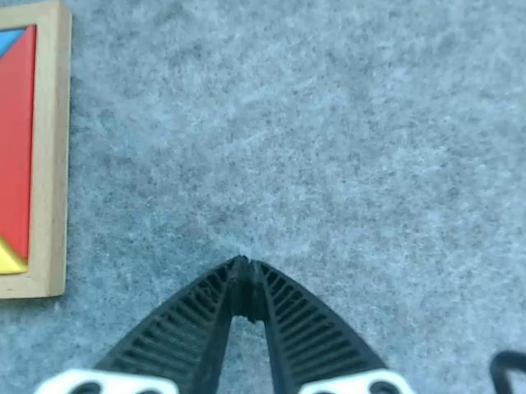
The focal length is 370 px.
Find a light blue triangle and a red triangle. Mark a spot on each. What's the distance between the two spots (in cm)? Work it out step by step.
Light blue triangle: at (8, 36), depth ~ 15.2 cm
Red triangle: at (17, 61), depth ~ 14.9 cm
Difference in the image plane ~ 1.3 cm
Depth difference = 15.2 - 14.9 = 0.3 cm
Straight-line distance = sqrt(difference in the image plane**2 + depth difference**2) = sqrt(1.3**2 + 0.3**2) = 1.3 cm
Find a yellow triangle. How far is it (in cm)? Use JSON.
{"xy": [11, 263], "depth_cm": 13.8}
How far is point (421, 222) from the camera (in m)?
0.133
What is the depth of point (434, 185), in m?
0.134
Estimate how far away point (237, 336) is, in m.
0.135
